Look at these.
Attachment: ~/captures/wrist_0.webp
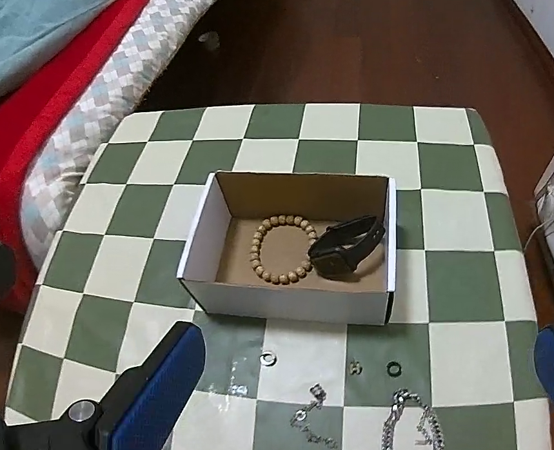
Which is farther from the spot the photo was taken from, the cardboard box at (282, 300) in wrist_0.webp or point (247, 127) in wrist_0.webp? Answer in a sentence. That's point (247, 127) in wrist_0.webp.
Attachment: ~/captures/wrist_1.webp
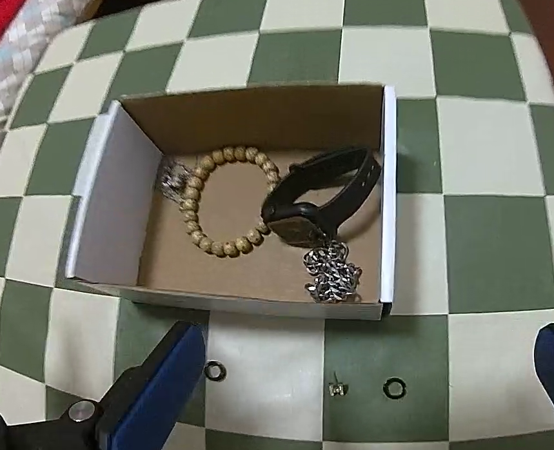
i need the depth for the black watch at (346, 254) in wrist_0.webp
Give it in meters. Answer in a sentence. It's about 0.359 m away.
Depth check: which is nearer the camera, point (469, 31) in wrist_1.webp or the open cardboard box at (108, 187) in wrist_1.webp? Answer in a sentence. The open cardboard box at (108, 187) in wrist_1.webp sits closer.
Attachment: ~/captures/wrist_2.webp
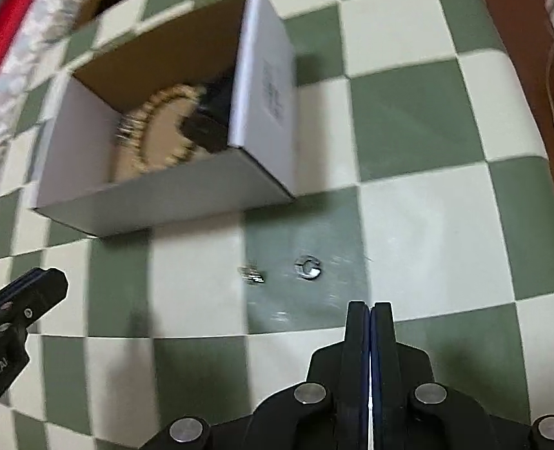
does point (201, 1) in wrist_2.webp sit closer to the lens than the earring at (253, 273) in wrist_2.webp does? Nope
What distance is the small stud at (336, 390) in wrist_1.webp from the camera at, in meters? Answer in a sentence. That's 0.224 m.
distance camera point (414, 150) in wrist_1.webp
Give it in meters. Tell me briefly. Roughly 0.264 m from the viewpoint.
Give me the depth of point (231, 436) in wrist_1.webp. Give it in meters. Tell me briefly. Looks like 0.230 m.
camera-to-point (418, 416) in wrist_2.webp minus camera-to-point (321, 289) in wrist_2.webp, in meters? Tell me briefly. About -0.148 m.
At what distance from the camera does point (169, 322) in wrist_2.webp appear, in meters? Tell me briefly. 0.258 m.
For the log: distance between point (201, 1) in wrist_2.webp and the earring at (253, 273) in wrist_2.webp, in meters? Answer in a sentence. It comes to 0.285 m.
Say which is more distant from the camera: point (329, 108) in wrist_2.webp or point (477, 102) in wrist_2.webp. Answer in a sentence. The more distant is point (329, 108) in wrist_2.webp.
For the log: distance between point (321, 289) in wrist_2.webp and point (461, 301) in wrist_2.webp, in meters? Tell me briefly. Looks like 0.077 m.
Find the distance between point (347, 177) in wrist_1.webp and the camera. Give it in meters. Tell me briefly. Depth: 0.264 m.
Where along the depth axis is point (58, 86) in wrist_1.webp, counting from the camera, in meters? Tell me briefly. Estimated at 0.385 m.
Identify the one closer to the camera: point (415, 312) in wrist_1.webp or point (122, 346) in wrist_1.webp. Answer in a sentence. Point (415, 312) in wrist_1.webp is in front.
